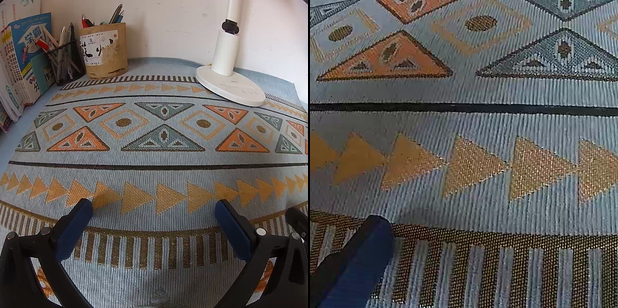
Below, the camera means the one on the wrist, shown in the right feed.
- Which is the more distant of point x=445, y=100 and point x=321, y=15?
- Point x=321, y=15
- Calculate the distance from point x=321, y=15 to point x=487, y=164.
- Approx. 0.191 meters
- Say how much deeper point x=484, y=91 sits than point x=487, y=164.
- Approx. 0.020 meters
